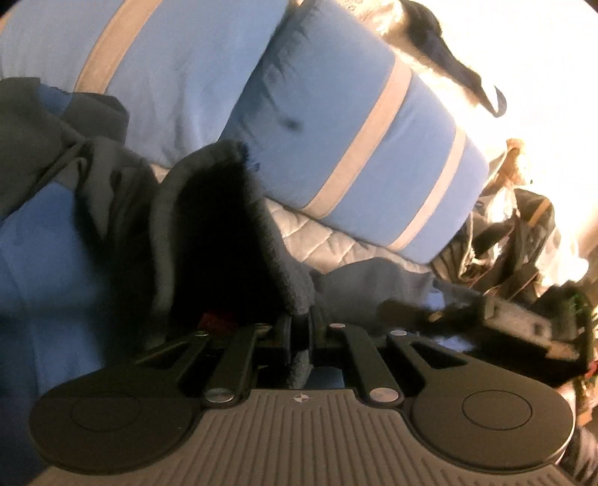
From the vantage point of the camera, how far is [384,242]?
55.4 centimetres

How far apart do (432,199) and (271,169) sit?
0.34m

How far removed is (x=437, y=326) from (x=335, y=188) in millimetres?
308

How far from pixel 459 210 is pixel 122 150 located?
646 millimetres

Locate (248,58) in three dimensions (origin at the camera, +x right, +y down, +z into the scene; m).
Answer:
(-0.067, -0.248, 0.296)

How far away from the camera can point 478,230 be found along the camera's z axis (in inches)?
23.94

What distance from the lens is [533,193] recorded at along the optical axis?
31.38 inches

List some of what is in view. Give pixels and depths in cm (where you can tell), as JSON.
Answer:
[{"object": "fleece jacket", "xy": [209, 239]}, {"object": "blue striped cushion", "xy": [359, 149], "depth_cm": 41.3}]

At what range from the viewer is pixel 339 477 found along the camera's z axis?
3.6cm

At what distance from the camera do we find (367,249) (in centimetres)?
56.5

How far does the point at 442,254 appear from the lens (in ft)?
2.14

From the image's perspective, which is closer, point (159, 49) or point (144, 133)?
point (159, 49)

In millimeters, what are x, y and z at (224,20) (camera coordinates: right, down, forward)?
(-92, -278, 244)

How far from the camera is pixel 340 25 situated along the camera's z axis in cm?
30.3

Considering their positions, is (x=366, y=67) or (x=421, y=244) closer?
(x=366, y=67)

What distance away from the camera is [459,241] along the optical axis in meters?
0.62

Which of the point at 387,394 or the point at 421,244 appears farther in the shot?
the point at 421,244

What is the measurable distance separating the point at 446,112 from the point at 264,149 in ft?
1.23
